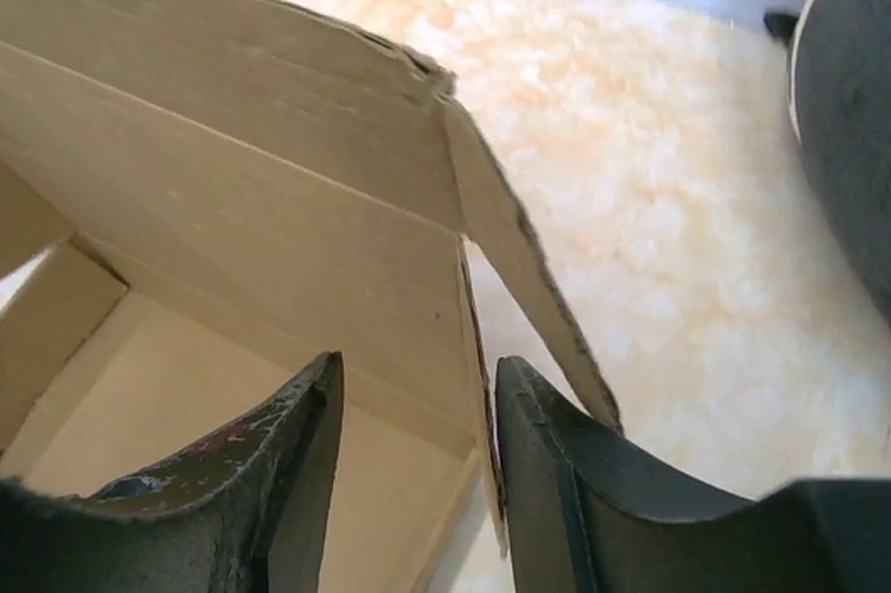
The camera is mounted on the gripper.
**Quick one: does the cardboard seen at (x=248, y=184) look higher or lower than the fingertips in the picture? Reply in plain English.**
In the picture, the cardboard seen at (x=248, y=184) appears higher than the fingertips.

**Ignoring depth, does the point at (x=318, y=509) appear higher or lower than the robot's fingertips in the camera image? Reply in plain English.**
The point at (x=318, y=509) is lower in the camera image.

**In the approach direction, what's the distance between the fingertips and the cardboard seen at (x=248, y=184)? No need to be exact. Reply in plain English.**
Estimated 7 centimetres.

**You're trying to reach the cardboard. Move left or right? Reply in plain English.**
Hmm, left.

